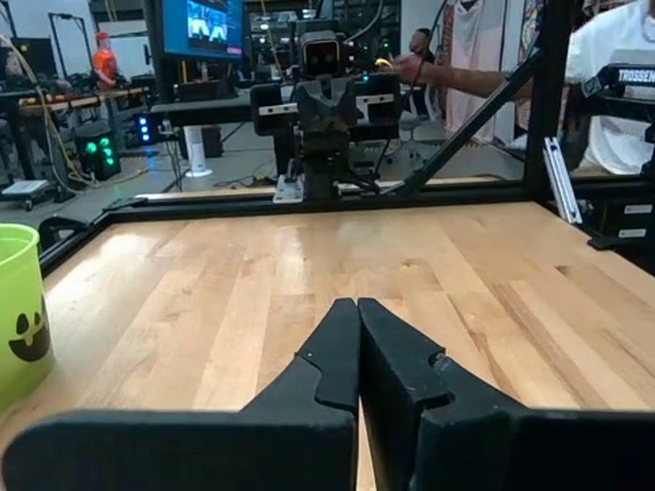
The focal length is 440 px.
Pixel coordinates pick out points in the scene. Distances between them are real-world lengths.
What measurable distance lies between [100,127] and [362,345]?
5758 millimetres

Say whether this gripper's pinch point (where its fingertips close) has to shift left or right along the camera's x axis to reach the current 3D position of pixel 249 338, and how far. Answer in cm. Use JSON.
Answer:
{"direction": "left", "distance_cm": 8.1}

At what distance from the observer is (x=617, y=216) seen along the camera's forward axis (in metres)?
0.755

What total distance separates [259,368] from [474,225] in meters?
0.426

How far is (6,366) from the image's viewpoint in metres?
0.329

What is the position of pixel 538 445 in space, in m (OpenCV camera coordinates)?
(0.017, 0.016, 0.035)

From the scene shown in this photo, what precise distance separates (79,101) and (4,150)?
2.986 feet

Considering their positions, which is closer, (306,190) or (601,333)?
(601,333)

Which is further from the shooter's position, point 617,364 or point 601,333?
point 601,333

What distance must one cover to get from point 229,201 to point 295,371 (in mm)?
756

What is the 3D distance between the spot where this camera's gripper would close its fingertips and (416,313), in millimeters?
348

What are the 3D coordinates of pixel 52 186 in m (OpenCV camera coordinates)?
(-2.757, -0.594, 4.329)

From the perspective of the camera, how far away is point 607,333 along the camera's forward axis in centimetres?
39.6

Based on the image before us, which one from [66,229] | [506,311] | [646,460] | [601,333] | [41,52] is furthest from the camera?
[41,52]

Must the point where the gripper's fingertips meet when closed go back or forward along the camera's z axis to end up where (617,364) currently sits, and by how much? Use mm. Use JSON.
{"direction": "forward", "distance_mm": 247}

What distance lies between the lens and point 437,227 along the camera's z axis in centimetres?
66.8

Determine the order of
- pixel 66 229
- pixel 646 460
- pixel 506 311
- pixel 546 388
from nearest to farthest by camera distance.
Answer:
pixel 646 460, pixel 546 388, pixel 506 311, pixel 66 229

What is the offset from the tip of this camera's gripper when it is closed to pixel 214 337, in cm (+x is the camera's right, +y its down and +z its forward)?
(-11.5, 6.8, 30.8)

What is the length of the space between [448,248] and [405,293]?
138mm

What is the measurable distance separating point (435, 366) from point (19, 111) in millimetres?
5075

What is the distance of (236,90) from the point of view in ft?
4.655

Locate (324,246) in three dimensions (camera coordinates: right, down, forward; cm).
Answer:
(-0.5, 0.1, 61.9)

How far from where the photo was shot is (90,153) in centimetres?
477.9

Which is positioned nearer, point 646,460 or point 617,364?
point 646,460

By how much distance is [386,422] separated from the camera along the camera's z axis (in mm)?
77

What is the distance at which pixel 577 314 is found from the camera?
0.427 metres

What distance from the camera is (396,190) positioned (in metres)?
0.759
